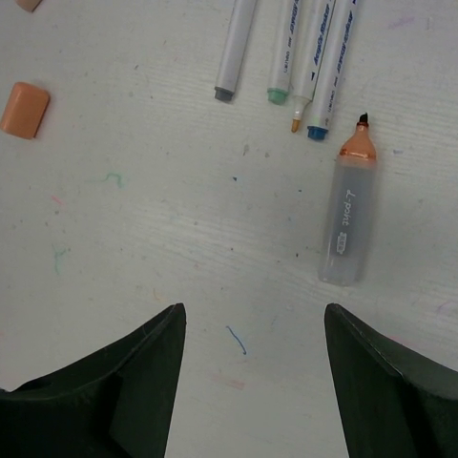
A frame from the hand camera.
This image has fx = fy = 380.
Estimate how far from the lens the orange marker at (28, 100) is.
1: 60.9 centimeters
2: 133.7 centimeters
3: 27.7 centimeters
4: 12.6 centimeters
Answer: 3
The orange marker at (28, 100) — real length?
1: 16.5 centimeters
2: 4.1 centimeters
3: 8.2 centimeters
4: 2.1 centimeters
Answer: 2
